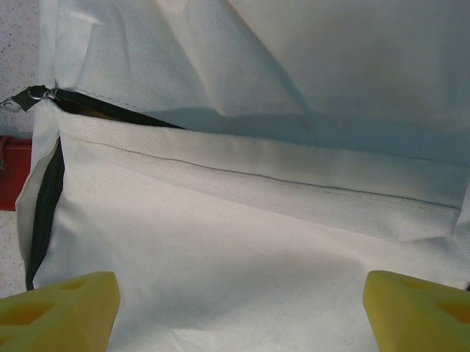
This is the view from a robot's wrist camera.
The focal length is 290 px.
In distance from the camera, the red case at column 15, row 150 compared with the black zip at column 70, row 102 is farther.
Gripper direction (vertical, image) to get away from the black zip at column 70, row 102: down.
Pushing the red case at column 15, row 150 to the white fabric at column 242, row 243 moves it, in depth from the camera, closer
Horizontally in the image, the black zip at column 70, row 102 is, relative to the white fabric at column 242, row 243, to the left.
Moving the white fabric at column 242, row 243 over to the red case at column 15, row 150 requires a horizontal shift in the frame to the left.
